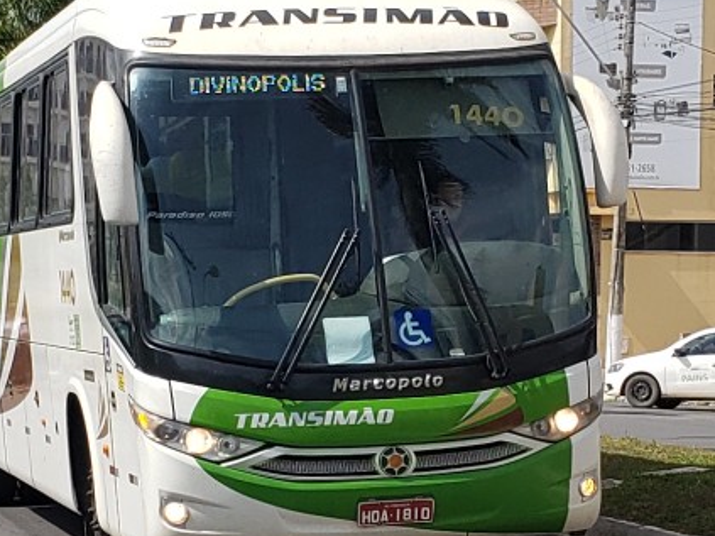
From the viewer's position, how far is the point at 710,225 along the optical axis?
51058mm

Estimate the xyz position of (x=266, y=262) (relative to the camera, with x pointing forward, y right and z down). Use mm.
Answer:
(10217, -500, -28)

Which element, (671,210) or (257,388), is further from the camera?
(671,210)

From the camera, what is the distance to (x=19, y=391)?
14.4 m

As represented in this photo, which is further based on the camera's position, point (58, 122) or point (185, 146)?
point (58, 122)

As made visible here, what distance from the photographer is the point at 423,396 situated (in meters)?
10.1

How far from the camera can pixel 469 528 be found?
10290mm

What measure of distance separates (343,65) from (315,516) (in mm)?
2572

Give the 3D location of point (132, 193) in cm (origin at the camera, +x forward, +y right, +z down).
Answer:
(1008, -122, -40)

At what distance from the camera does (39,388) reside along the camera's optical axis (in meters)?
13.5

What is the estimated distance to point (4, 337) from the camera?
15.0m

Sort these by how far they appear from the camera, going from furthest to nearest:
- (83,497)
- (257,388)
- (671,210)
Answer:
1. (671,210)
2. (83,497)
3. (257,388)

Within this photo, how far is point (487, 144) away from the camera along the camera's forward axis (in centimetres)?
1076

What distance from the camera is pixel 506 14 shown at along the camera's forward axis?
36.7ft

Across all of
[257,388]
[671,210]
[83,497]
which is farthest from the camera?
[671,210]

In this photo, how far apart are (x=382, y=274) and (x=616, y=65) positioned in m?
40.1

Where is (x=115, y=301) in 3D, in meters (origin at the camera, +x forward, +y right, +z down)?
(10.62, -1.38, 0.19)

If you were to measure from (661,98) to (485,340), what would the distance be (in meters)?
41.6

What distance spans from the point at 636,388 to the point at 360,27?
937 inches

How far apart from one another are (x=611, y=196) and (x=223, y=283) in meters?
2.40

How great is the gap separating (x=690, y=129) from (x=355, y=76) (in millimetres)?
41457

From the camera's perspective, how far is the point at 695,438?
24.0 meters
